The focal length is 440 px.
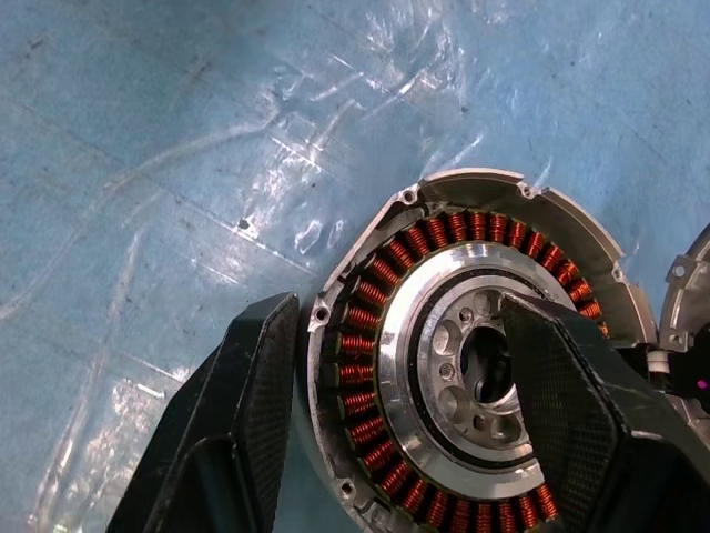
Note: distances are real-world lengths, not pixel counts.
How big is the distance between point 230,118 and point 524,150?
0.105 metres

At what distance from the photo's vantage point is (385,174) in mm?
138

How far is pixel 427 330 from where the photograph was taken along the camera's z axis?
0.334 feet

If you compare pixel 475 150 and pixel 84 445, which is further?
pixel 475 150

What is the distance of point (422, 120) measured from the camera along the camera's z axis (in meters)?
0.146

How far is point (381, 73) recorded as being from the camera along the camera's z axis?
0.472 feet

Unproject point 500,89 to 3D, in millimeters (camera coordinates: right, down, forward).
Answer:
(56, -68, 162)

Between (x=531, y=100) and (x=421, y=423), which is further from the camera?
(x=531, y=100)

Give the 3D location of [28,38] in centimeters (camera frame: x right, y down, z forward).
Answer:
(-8.0, -5.8, 10.7)

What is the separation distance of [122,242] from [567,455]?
0.344ft

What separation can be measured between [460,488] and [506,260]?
0.055 meters

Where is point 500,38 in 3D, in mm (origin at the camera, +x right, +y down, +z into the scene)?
(58, -90, 167)

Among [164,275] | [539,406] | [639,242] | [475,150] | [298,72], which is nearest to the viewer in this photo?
[539,406]

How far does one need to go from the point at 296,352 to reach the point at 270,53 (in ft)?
0.293

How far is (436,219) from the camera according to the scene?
4.43 inches

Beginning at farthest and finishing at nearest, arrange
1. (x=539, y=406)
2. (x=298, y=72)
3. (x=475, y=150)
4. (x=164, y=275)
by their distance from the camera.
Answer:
1. (x=475, y=150)
2. (x=298, y=72)
3. (x=164, y=275)
4. (x=539, y=406)

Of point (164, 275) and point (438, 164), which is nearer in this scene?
point (164, 275)

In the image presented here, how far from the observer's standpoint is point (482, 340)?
0.109 metres

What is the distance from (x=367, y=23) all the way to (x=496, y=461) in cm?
13.8

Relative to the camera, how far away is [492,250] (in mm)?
111

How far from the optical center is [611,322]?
12.2 cm

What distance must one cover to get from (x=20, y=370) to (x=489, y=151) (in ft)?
0.493

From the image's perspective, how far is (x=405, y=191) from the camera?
0.111m
